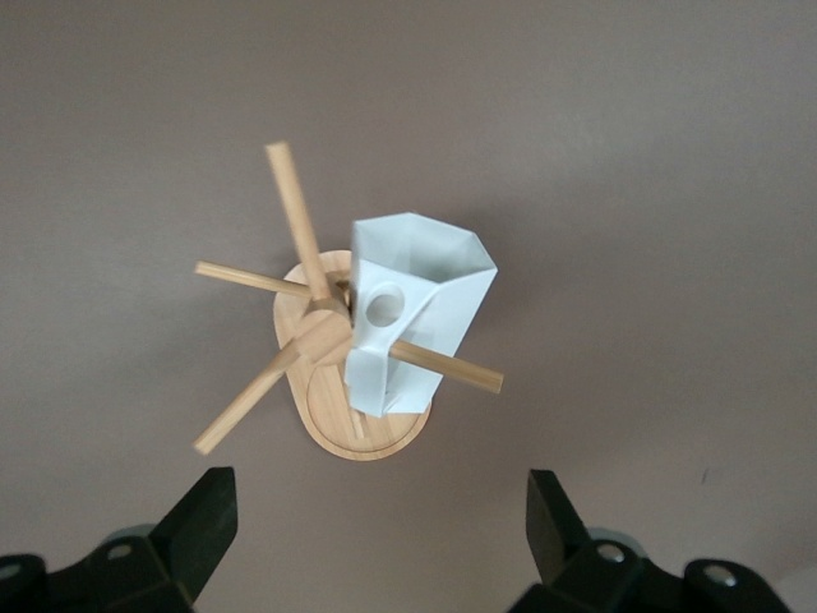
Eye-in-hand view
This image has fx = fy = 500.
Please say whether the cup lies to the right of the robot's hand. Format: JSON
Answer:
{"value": true}
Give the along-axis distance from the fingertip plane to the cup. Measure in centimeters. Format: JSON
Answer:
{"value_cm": 8.6}
